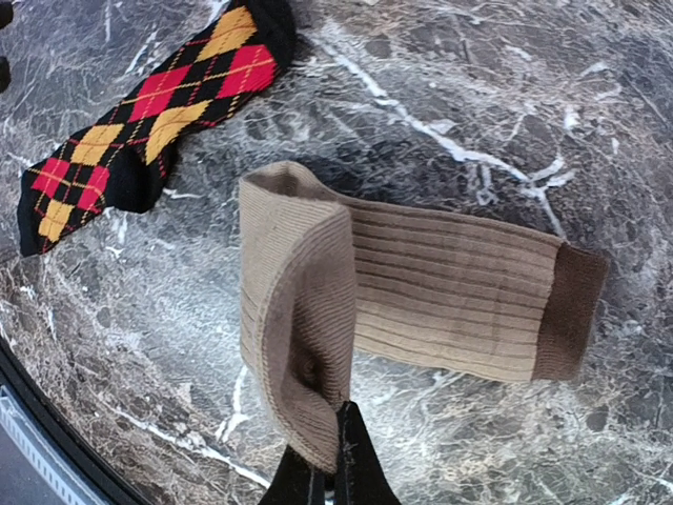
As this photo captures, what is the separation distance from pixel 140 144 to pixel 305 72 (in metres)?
0.119

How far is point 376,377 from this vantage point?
0.182 metres

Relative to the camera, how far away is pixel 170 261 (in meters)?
0.212

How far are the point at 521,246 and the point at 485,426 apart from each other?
9.8cm

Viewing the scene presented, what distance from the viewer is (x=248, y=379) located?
20.0cm

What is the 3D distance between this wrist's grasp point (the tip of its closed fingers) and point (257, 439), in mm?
130

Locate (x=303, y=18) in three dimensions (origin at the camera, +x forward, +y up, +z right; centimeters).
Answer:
(19.2, 14.5, -1.5)

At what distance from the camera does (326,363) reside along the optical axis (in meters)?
0.092

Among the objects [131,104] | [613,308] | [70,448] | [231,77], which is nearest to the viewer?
[613,308]

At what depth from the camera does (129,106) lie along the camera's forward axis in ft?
0.713

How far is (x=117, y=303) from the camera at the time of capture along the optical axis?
224 millimetres

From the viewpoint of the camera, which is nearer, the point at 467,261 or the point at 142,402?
the point at 467,261

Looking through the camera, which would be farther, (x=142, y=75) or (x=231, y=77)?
(x=142, y=75)

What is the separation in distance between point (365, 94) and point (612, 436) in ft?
0.812

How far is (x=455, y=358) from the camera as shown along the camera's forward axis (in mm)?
172

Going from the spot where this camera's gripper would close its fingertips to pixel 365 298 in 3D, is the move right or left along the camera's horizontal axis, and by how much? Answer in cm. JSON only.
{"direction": "right", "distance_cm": 1.9}

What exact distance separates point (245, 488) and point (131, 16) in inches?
14.74

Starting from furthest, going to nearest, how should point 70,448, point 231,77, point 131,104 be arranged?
1. point 70,448
2. point 131,104
3. point 231,77

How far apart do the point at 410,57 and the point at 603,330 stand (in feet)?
0.604

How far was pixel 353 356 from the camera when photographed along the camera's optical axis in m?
0.185

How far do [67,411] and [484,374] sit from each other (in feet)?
1.095

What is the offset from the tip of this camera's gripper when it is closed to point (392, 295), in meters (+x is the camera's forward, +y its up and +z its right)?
(0.085, 0.030, 0.033)

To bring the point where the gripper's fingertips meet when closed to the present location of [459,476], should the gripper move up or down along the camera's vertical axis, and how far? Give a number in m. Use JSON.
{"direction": "down", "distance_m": 0.076}

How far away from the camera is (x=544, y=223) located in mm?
162

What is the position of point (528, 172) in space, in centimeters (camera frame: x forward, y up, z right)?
(16.3, 4.2, 10.4)

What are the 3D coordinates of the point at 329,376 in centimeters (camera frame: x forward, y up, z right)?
(9.2, -3.3, 0.1)

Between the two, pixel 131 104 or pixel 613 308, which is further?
pixel 131 104
